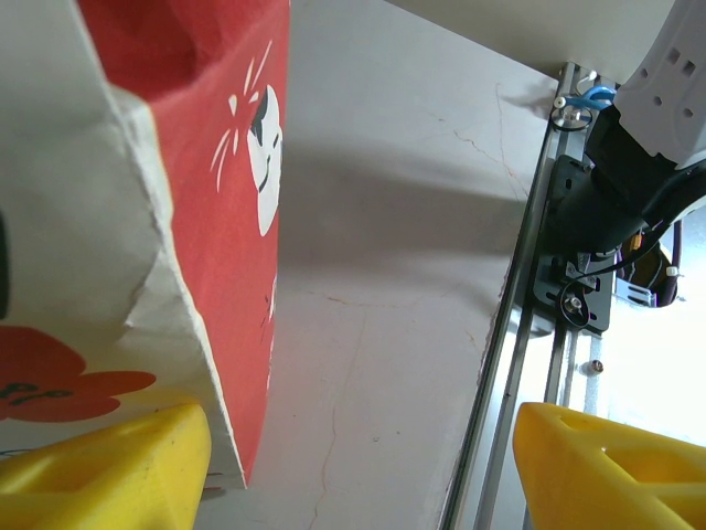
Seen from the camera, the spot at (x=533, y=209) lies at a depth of 41.6 cm.
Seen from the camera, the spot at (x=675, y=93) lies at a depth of 24.9 cm.
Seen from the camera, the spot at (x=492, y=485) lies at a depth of 27.5 cm.
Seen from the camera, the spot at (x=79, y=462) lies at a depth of 7.1 cm.
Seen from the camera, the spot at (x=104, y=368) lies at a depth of 7.5 cm.
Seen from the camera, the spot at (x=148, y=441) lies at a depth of 7.5 cm.
